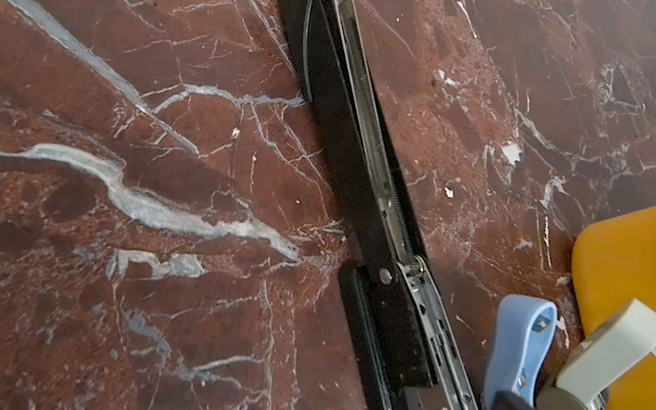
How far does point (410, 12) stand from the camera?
12.31 inches

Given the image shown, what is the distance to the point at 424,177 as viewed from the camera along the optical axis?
28.5 centimetres

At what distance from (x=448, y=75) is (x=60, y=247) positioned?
25.1 cm

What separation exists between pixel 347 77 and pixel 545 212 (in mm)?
196

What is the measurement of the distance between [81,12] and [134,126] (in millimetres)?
47

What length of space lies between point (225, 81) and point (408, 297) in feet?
0.370

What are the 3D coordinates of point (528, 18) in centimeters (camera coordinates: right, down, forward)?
(15.5, -14.1, 41.4)

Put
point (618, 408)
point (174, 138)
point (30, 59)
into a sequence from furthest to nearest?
point (618, 408) > point (174, 138) > point (30, 59)

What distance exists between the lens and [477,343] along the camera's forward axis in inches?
11.09

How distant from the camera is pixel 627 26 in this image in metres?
0.555

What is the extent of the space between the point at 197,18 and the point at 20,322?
13.3 cm

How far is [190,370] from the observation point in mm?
176

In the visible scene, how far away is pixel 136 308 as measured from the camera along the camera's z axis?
0.166 m

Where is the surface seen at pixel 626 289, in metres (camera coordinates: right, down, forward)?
(0.165, 0.042, 0.326)

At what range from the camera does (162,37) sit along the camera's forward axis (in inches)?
7.58

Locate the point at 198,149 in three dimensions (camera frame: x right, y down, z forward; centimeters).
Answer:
(-5.3, -2.1, 19.4)

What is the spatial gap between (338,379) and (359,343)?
0.054 feet

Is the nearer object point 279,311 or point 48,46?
point 48,46

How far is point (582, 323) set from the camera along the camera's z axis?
348 mm

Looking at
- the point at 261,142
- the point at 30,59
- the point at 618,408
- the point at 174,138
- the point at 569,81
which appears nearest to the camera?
the point at 30,59

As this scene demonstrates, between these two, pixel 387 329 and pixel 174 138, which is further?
pixel 387 329

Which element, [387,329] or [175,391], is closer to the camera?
[175,391]

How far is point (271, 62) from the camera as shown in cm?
22.9
